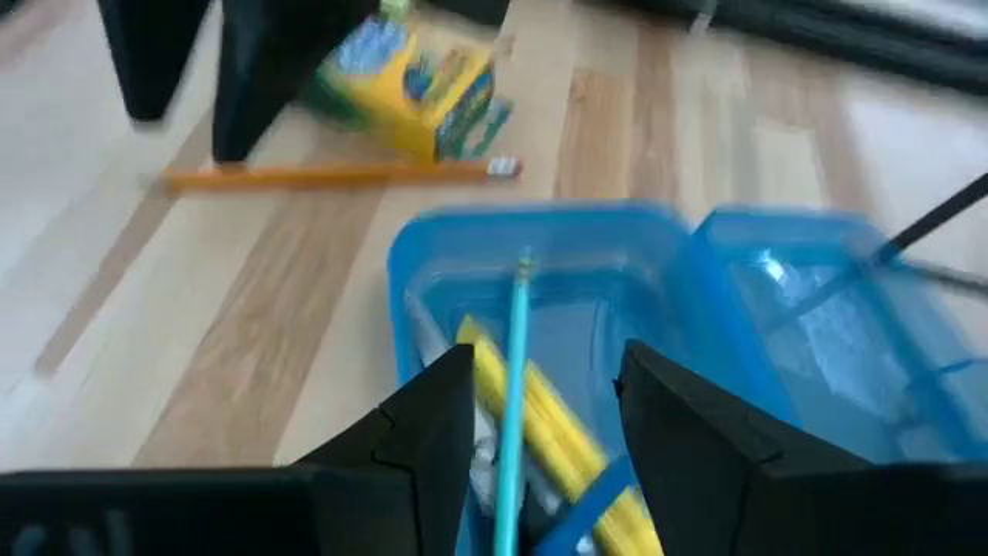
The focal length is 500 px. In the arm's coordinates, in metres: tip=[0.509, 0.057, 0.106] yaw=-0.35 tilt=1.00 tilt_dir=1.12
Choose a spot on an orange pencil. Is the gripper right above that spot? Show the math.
Orange pencil: pixel (331, 175)
Going straight down, the gripper lands at: (486, 482)
Offset right in the image ≈ -0.086 m
Offset up in the image ≈ 0.148 m
Image right, in the arm's axes = (cos(yaw), sin(yaw)) = (cos(-0.35), sin(-0.35)) = (0.939, -0.343)
Image up, in the arm's axes = (-sin(yaw), cos(yaw)) = (0.343, 0.939)
Move = offset right * image right + offset up * image up = -0.086 * (0.939, -0.343) + 0.148 * (0.343, 0.939) = (-0.030, 0.168) m
Goal = tip + move = (0.509, 0.057) + (-0.030, 0.168) = (0.479, 0.225) m
Distance to move = sqrt((-0.030)^2 + 0.168^2) = 0.171 m
Lined up (within 0.02 m)? 0.171 >= 0.02, so no
